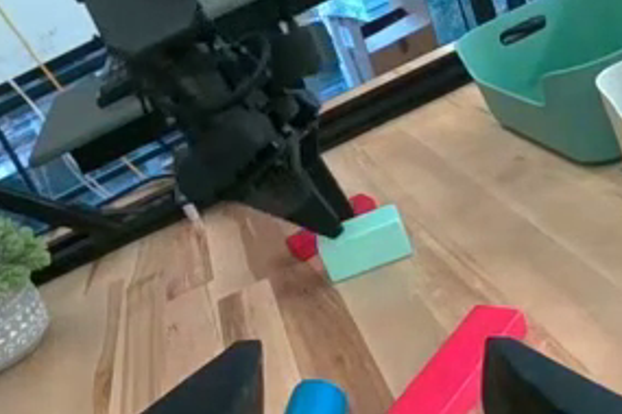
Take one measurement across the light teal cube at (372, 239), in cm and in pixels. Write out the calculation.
Real span ≈ 6.2 cm
Opposite edges: (320, 259), (402, 228)
Apparent span = √((402 - 320)² + (259 - 228)²) = 88 px
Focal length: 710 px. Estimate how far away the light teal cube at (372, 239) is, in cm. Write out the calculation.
Distance = focal length × real span / apparent span = 710 × 6.2 / 88 = 50.0 cm
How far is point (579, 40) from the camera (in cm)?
63.9
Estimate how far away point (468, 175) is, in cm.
58.1
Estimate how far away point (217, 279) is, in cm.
59.8
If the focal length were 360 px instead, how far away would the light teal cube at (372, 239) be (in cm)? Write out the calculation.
Distance = focal length × real span / apparent span = 360 × 6.2 / 88 = 25.4 cm
